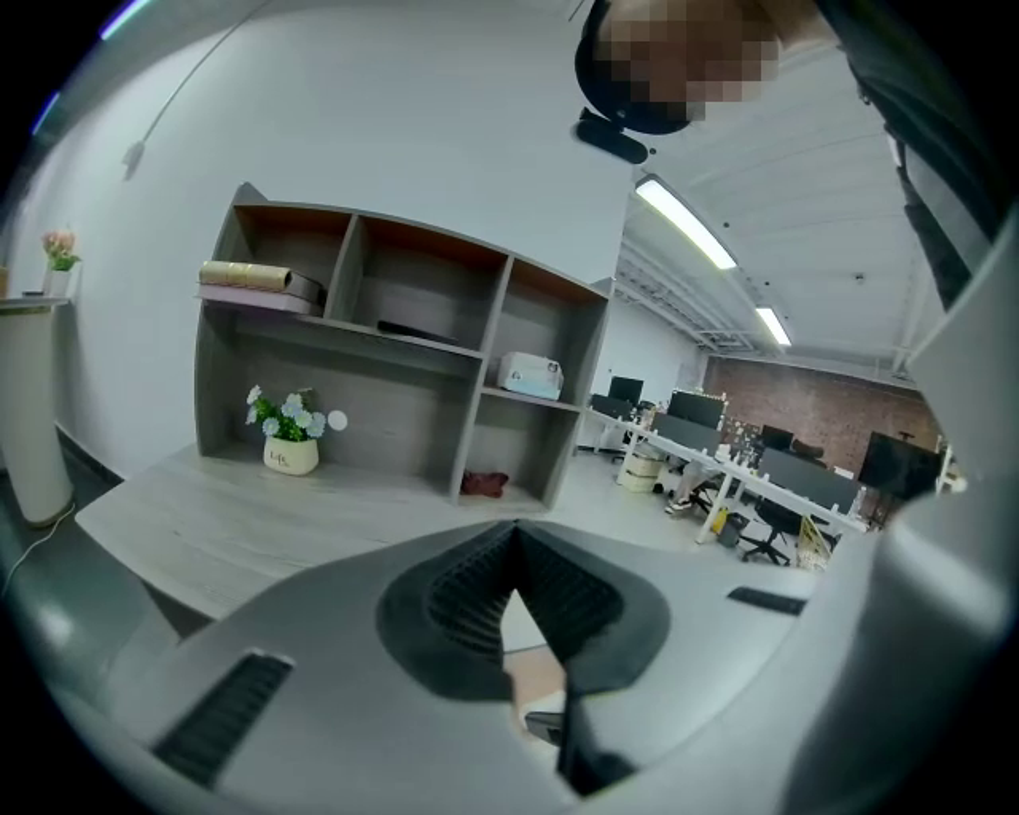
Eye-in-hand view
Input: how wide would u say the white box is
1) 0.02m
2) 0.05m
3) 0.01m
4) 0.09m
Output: 4
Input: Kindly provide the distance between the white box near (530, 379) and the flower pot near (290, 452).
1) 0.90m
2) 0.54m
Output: 2
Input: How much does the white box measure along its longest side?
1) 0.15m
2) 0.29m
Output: 1
